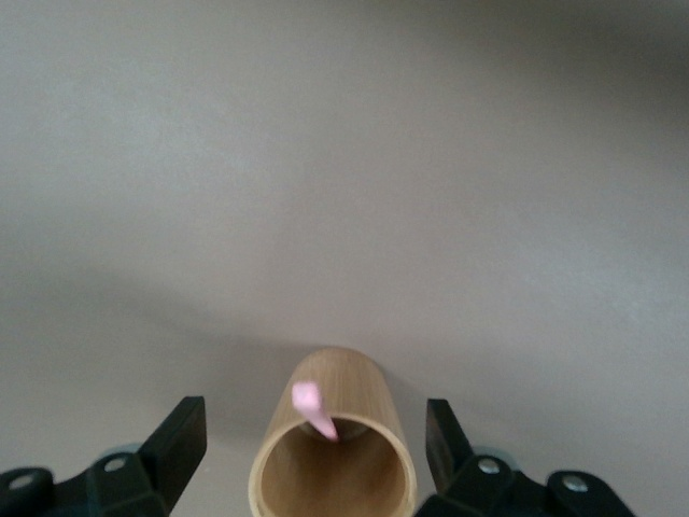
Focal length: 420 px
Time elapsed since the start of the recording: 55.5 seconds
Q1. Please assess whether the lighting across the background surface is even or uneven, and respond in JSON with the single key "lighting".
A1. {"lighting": "uneven"}

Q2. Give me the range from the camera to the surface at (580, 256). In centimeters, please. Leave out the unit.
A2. 32.3

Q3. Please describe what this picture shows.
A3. The picture shows a light wooden cylindrical container with a pink object protruding from its opening, positioned between two black gripper jaws against a plain greyish surface.

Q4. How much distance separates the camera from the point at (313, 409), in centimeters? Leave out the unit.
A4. 20.9

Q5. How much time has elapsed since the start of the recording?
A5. The elapsed time since the start of the recording is 55.5 seconds.

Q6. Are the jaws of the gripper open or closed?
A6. The jaws of the gripper are open.

